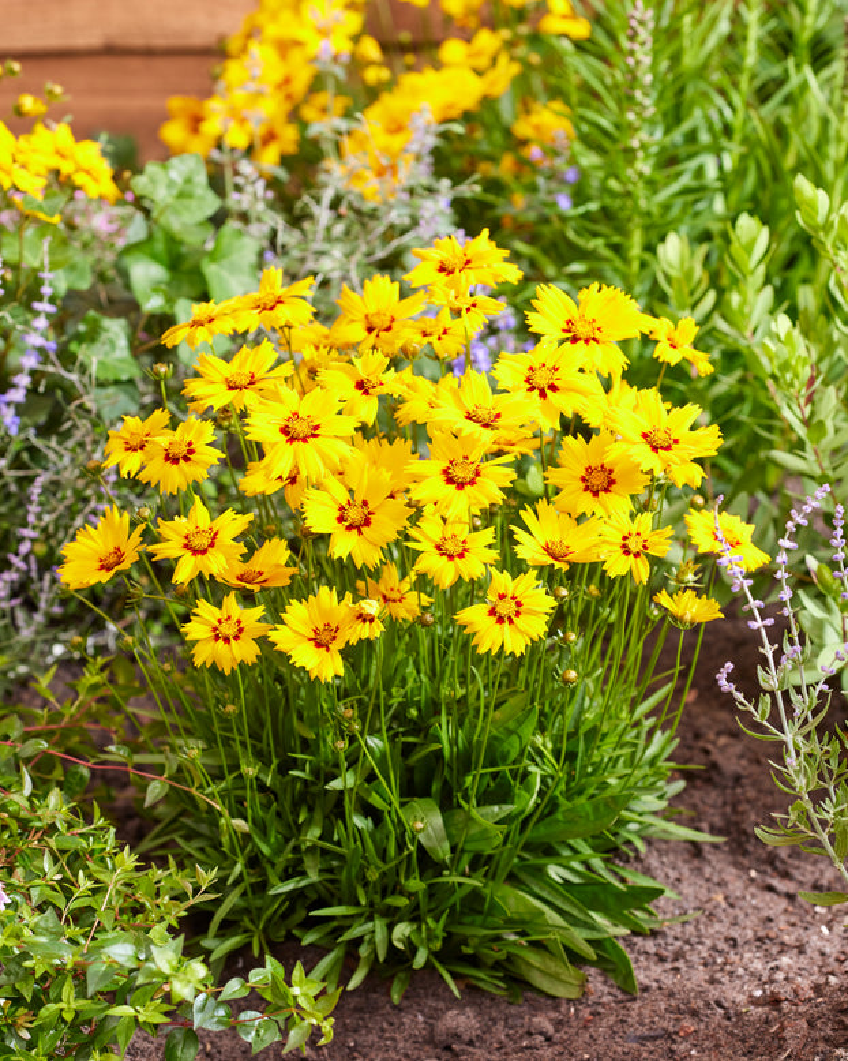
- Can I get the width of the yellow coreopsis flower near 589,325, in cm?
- 5.0 cm.
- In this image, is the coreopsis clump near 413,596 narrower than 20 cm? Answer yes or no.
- No.
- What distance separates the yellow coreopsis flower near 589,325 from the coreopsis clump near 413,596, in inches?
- 5.9 in.
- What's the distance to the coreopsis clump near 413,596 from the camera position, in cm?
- 76.5 cm.
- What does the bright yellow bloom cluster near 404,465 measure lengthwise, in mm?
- 299 mm.
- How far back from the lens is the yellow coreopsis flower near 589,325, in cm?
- 74.8 cm.
